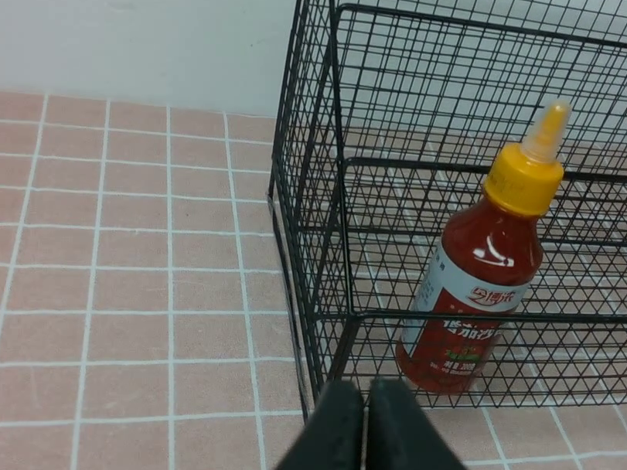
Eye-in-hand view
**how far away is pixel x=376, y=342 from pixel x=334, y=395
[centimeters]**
My estimate is 35.4 centimeters.

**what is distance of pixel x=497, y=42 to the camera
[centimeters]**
Maybe 62.6 centimeters.

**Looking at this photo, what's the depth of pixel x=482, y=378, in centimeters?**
44.8 centimeters or so.

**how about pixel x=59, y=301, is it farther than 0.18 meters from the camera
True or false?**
True

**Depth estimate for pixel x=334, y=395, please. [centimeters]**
Roughly 10.5 centimeters from the viewpoint.

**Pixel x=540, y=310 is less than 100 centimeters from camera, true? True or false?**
True

